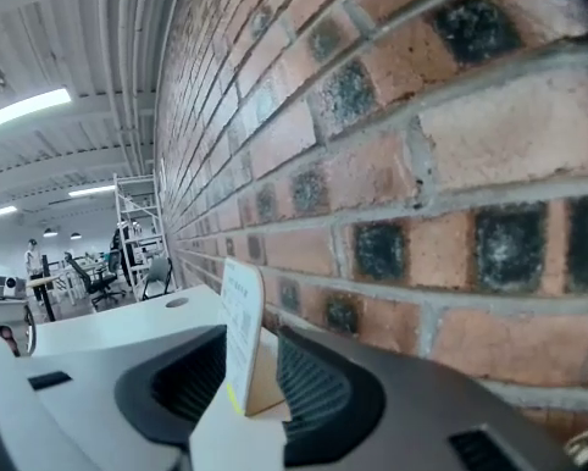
**Determine whether pixel (370, 110) or pixel (105, 280) is closer to the camera.**
Pixel (370, 110).

**If I'm looking through this camera, how far away is pixel (373, 322) (centimeters)?**
Around 14.7cm.

**depth from camera for pixel (309, 81)
Use centimeters.**
Around 14.1cm.

**how far away is pixel (355, 187) from the camera in this shot
Use centimeters.**
Around 14.0cm.

**What's the distance between pixel (309, 81) and pixel (105, 280) (centimeters)?**
Around 387.2cm.

**what depth is pixel (399, 176) at
Use centimeters.**
Around 11.3cm.

